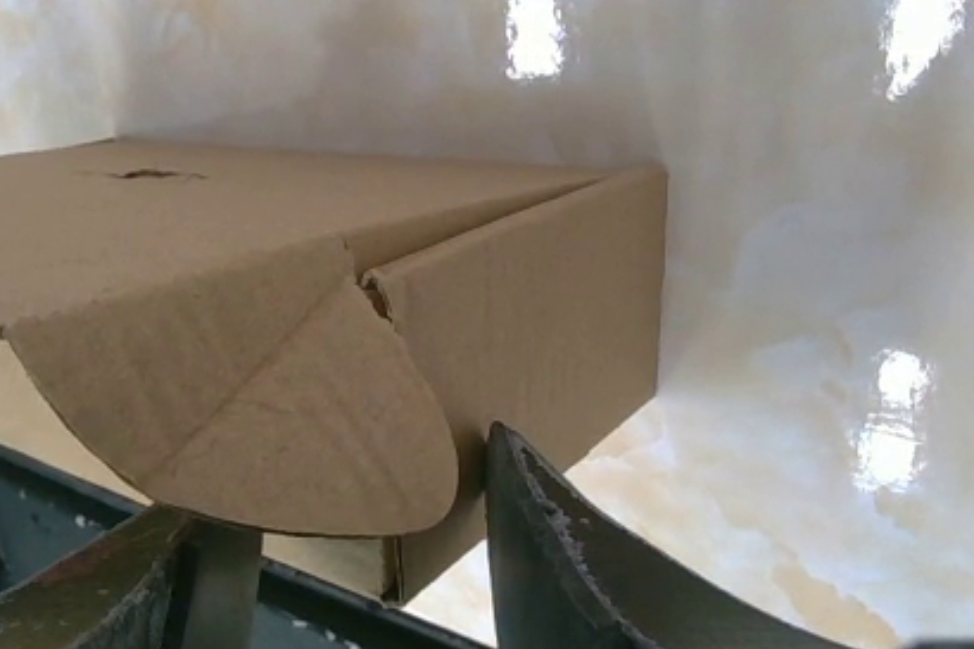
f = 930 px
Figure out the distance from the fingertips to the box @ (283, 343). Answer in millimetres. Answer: 39 millimetres.
